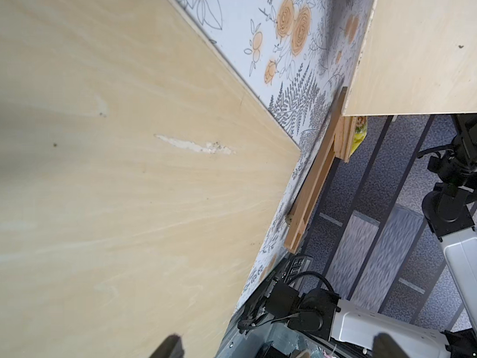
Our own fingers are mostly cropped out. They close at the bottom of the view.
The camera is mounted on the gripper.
Operator: For alignment with the board at (75, 163), how should the TCP move across and up or down in its own frame (m)?
Robot: 0.074 metres to the left, 0.044 metres up.
Operator: Work out how far the board at (75, 163) is from the camera's viewpoint. (in m)
Robot: 0.109 metres.
